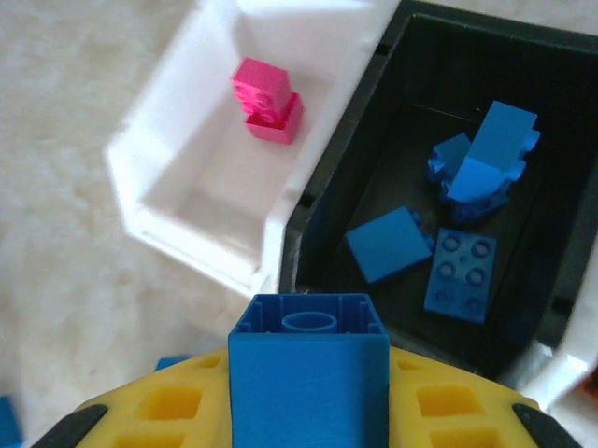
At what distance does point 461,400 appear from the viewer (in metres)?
0.065

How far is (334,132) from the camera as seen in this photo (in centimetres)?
18.2

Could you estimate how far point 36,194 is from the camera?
0.319m

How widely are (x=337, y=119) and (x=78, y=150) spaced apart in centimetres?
25.6

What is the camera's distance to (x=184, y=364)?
7.8cm

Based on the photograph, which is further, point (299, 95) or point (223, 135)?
point (223, 135)

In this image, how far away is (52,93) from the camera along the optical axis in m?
0.349

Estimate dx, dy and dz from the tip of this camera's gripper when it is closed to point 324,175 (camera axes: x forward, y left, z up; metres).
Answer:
(0.083, -0.012, 0.060)

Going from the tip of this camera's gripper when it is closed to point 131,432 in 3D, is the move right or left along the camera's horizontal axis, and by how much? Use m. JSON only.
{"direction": "left", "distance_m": 0.026}

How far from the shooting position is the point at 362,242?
8.17 inches

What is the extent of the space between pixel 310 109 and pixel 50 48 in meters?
0.290

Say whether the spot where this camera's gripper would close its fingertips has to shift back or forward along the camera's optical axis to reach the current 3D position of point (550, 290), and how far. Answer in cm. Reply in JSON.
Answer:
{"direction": "forward", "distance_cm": 5.0}

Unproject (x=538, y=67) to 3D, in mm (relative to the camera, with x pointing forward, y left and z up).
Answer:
(181, -119, 80)

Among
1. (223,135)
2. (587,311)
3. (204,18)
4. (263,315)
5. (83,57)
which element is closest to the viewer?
(263,315)

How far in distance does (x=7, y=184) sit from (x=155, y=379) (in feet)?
1.172

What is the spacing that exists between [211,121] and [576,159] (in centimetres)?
22.5

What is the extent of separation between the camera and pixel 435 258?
0.210 metres

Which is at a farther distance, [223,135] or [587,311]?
[223,135]

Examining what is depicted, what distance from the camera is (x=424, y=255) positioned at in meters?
0.199

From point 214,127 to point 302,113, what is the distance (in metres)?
0.067

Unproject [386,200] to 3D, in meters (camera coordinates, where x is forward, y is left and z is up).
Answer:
(0.244, -0.058, 0.018)

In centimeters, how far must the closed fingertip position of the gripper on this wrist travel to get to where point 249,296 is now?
13.2

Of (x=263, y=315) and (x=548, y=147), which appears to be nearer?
(x=263, y=315)

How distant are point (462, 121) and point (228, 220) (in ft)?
0.577

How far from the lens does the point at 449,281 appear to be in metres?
0.204

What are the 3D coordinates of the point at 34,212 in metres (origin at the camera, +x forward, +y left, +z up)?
(0.314, 0.229, 0.014)

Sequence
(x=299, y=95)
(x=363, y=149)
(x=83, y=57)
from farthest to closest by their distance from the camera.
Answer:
(x=83, y=57) > (x=299, y=95) > (x=363, y=149)
